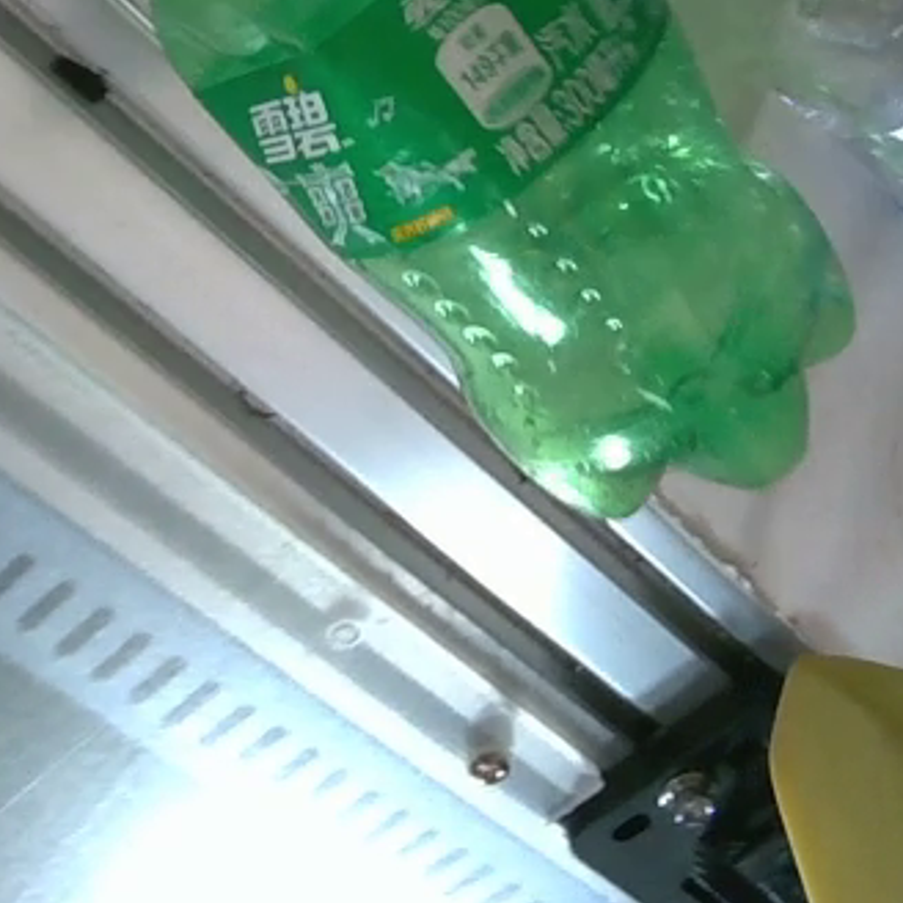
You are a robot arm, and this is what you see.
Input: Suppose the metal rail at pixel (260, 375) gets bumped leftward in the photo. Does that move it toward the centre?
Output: no
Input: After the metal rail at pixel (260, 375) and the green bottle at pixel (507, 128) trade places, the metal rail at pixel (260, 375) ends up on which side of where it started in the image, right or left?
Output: right
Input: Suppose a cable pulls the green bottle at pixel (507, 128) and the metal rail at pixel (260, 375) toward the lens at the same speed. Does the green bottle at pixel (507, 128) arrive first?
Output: yes
